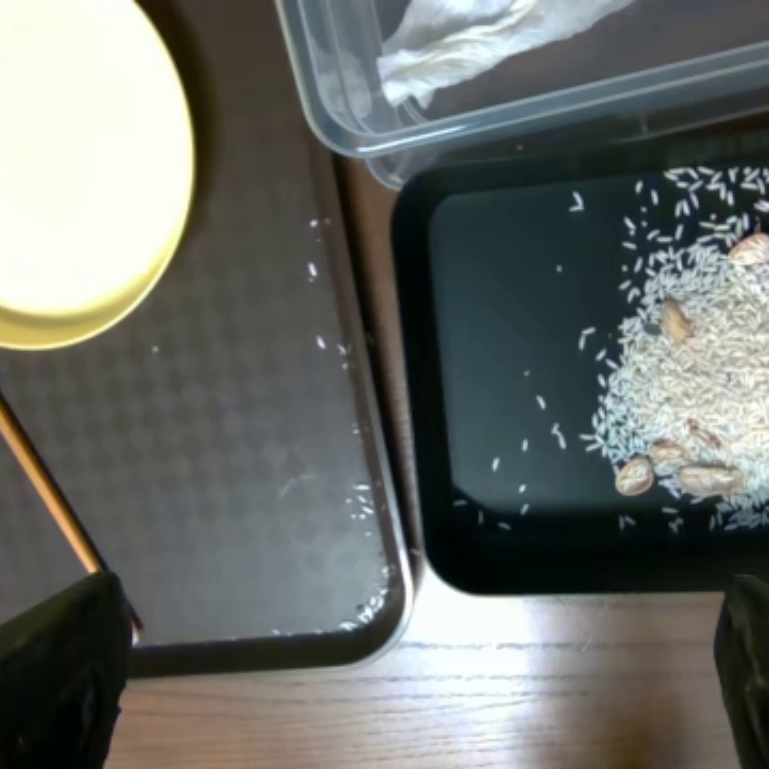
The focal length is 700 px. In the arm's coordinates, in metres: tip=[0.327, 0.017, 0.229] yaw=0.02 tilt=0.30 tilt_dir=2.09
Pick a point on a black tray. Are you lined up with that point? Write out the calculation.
Black tray: pixel (498, 312)
Going straight down, the gripper lands at: (491, 372)
Gap right in the image ≈ 0.003 m
Gap up in the image ≈ 0.028 m
Image right, in the arm's axes = (cos(yaw), sin(yaw)) = (cos(0.02), sin(0.02)) = (1.000, 0.020)
Image up, in the arm's axes = (-sin(yaw), cos(yaw)) = (-0.020, 1.000)
Move = gap right * image right + gap up * image up = 0.003 * (1.000, 0.020) + 0.028 * (-0.020, 1.000) = (0.002, 0.028) m
Target = tip + move = (0.327, 0.017) + (0.002, 0.028) = (0.329, 0.045) m
Length of the move = sqrt(0.002^2 + 0.028^2) = 0.028 m
Lined up (within 0.02 m)? 0.028 >= 0.02, so no
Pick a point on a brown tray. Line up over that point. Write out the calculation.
Brown tray: pixel (199, 419)
Going straight down, the gripper lands at: (491, 372)
Gap right in the image ≈ -0.149 m
Gap up in the image ≈ -0.030 m
Image right, in the arm's axes = (cos(yaw), sin(yaw)) = (cos(0.02), sin(0.02)) = (1.000, 0.020)
Image up, in the arm's axes = (-sin(yaw), cos(yaw)) = (-0.020, 1.000)
Move = gap right * image right + gap up * image up = -0.149 * (1.000, 0.020) + (-0.030) * (-0.020, 1.000) = (-0.148, -0.033) m
Target = tip + move = (0.327, 0.017) + (-0.148, -0.033) = (0.179, -0.016) m
Length of the move = sqrt((-0.148)^2 + (-0.033)^2) = 0.152 m
Lined up before the move (within 0.02 m)? 0.152 >= 0.02, so no
